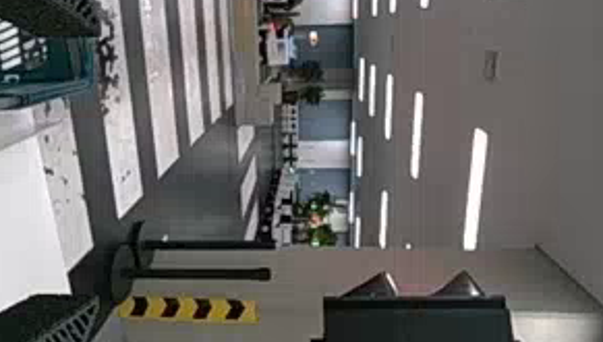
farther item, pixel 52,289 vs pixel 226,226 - Pixel 226,226
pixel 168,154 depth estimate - 3.48 m
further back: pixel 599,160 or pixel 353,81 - Pixel 353,81
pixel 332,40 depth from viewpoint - 13.60 m
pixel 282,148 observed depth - 14.29 m
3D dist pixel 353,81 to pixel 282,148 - 2.98 m
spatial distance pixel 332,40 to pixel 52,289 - 13.67 m
